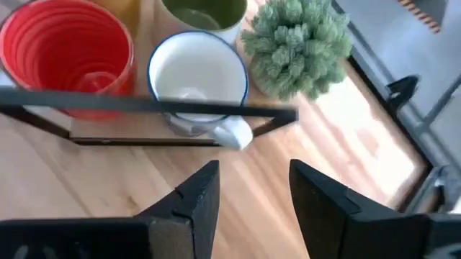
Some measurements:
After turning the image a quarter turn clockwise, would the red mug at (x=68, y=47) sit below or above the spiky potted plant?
above
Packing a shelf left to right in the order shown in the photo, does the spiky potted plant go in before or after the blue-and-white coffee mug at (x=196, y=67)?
after
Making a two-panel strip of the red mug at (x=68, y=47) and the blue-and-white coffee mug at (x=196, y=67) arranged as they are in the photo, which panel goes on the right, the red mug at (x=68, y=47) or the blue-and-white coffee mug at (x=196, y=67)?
the blue-and-white coffee mug
